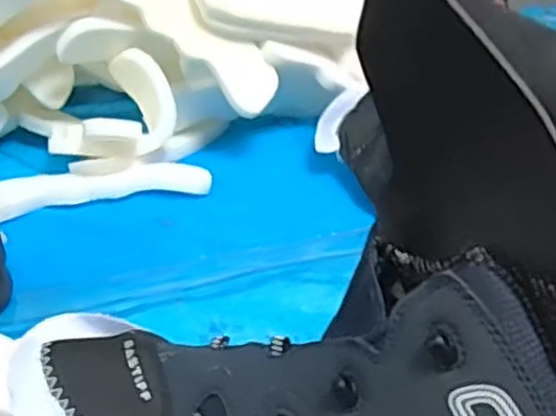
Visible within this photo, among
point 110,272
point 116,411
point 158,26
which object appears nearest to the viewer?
point 116,411

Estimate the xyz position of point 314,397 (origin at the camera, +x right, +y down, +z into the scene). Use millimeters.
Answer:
(12, 73, 302)

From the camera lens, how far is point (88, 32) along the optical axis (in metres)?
0.852

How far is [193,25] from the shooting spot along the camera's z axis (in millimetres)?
863

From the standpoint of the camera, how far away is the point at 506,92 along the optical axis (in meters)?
0.265

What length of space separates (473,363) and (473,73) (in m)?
0.098

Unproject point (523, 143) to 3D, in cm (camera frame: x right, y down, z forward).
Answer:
(8.0, -2.2, 26.4)

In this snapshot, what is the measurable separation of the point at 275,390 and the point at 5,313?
1.419ft

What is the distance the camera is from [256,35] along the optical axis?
0.890 metres

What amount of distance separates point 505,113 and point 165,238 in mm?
553

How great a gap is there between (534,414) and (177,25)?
2.250ft

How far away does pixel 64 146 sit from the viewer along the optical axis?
894 millimetres

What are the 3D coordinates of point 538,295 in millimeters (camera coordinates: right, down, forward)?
(85, 28, 269)

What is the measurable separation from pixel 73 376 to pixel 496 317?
0.654ft

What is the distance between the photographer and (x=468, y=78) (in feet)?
0.887

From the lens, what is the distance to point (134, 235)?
78.2 cm

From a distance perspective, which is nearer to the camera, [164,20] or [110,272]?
[110,272]

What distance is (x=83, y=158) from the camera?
89.9 cm

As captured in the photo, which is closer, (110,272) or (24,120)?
(110,272)

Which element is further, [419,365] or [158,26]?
[158,26]

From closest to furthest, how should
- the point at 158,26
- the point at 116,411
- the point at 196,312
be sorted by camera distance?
the point at 116,411 → the point at 196,312 → the point at 158,26

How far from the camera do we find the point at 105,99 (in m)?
1.122

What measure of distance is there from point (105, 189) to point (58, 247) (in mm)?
102
